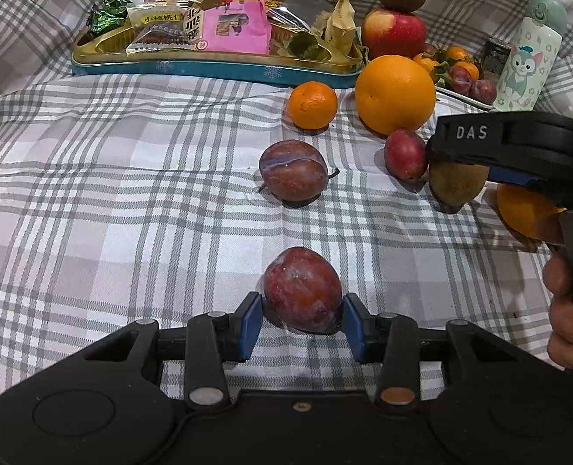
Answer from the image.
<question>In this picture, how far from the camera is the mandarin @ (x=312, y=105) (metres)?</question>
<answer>0.230 metres</answer>
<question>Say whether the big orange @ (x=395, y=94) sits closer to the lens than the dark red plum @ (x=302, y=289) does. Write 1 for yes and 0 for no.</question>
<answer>0</answer>
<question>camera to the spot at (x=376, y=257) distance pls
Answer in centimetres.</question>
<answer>19.5 centimetres</answer>
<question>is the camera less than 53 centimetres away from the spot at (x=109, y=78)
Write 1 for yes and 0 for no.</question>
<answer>1</answer>
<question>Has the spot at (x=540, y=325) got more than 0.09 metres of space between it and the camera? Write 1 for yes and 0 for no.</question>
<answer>1</answer>
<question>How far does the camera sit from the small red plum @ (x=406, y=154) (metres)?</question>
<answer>0.216 metres</answer>
